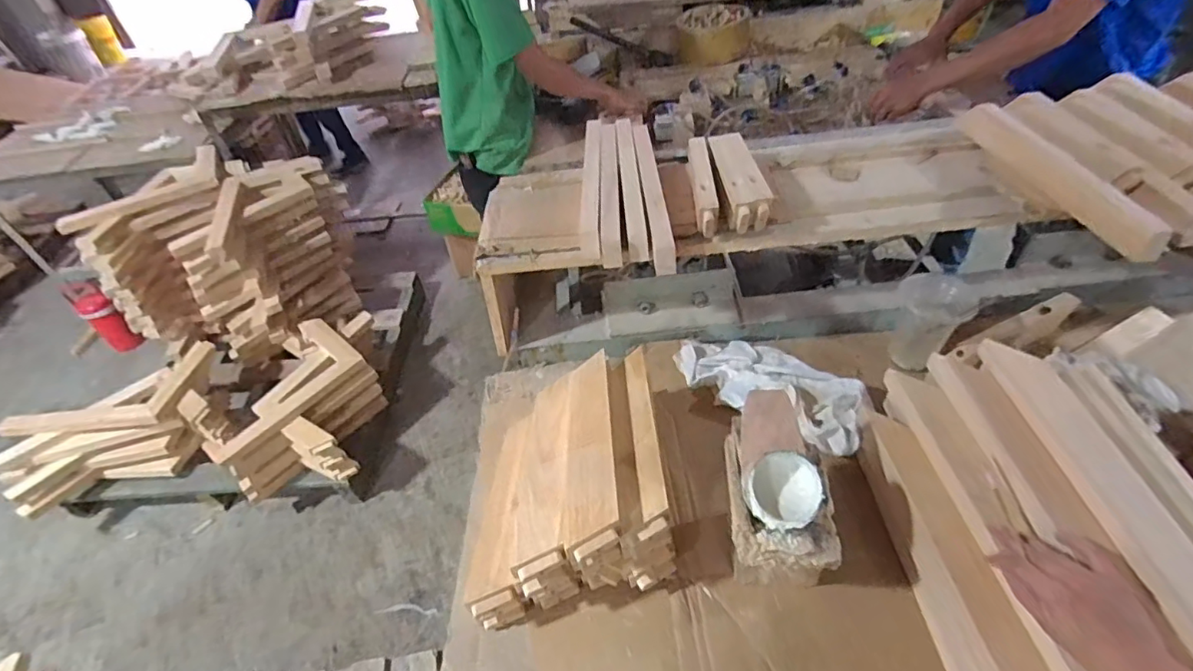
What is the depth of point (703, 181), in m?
0.917
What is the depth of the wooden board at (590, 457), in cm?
74.1
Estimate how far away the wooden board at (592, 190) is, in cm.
97.2
